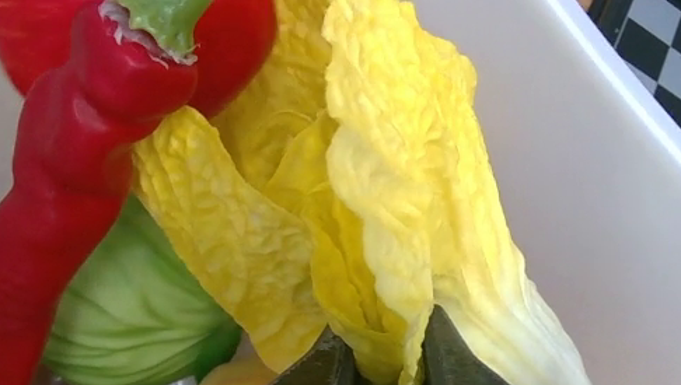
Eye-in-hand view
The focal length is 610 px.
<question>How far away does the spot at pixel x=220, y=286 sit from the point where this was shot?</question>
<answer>145 mm.</answer>
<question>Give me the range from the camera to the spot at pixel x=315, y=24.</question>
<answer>164 mm.</answer>
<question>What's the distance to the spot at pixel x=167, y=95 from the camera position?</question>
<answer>135 mm.</answer>
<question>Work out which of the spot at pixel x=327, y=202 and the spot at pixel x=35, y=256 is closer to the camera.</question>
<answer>The spot at pixel x=327, y=202.</answer>
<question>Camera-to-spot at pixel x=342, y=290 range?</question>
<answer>130 mm.</answer>
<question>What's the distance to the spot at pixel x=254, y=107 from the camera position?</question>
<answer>169 mm.</answer>
